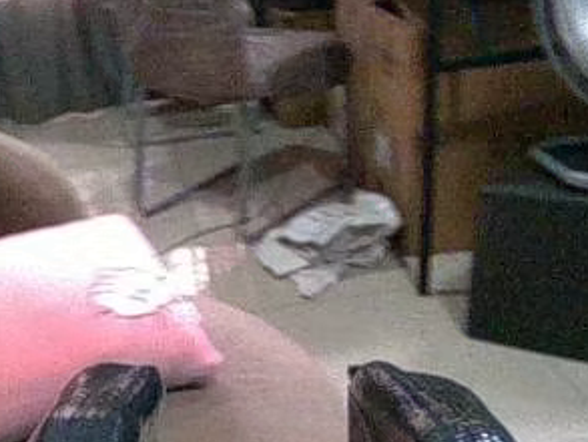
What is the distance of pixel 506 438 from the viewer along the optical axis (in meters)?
0.077

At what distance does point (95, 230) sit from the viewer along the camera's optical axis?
2.875 feet

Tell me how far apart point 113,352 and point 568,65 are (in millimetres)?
976

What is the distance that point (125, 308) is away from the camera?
77.3cm

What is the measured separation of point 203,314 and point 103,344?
0.238 m

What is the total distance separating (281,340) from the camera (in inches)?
37.23

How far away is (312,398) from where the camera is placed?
833 millimetres

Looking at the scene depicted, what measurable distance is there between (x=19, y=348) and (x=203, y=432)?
189mm

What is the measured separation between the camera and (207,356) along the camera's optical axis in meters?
0.800

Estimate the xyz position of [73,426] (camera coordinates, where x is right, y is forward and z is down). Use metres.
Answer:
(-0.021, 0.073, 0.019)

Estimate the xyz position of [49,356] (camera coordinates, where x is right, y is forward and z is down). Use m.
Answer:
(-0.225, 0.721, 0.124)

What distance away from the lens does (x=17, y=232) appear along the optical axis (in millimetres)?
949

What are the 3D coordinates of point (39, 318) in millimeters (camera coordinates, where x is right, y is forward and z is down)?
(-238, 735, 91)

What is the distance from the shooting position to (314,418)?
0.799 metres

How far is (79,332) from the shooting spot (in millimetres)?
741
